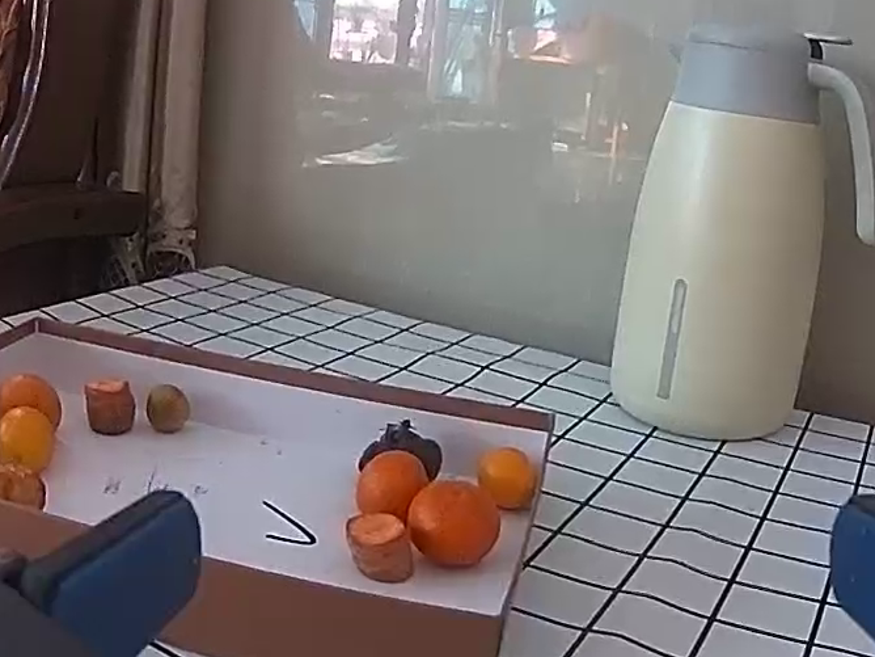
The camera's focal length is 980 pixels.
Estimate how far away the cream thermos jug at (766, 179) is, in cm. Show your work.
Actual size: about 26.8 cm
Endpoints: (721, 437), (792, 31)
Size in pixels = sqrt((792 - 721)^2 + (437 - 31)^2) = 412 px
Distance from the camera = focal length * actual size / size in pixels = 980 * 26.8 / 412 = 63.7 cm
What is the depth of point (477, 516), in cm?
43.6
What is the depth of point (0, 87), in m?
0.808
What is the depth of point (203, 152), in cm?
96.9
